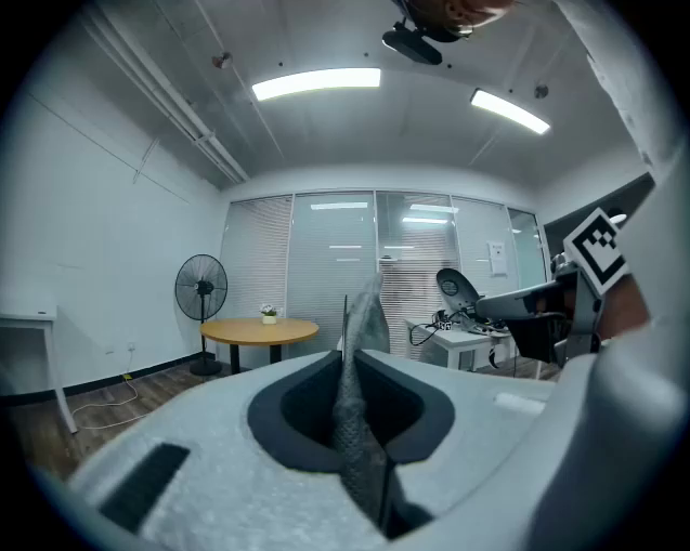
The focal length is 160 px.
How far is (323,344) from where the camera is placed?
1.825 metres

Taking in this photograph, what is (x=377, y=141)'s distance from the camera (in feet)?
6.896

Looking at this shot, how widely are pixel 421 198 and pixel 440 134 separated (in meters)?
1.381

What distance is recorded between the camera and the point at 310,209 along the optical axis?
2.021 m

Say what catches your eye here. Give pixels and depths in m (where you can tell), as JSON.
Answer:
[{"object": "fan", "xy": [200, 287], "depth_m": 1.568}, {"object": "round table", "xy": [259, 329], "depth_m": 1.146}, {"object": "bag", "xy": [362, 322]}]

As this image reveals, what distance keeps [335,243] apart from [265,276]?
96.8cm

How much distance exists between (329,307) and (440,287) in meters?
1.183

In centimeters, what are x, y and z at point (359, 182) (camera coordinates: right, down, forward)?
(19.2, -127.2, 203.6)

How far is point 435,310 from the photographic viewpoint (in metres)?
1.810

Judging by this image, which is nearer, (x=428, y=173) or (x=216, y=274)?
(x=216, y=274)

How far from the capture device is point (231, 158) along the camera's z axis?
1630mm

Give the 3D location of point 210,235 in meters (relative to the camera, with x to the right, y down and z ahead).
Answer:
(-1.922, -0.563, 1.914)

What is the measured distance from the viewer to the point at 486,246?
1870 mm

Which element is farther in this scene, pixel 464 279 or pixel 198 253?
pixel 198 253

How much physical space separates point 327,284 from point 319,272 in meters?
0.177

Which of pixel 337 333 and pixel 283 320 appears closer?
pixel 283 320

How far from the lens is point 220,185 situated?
202.8 centimetres

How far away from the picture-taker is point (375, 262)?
75.00 inches
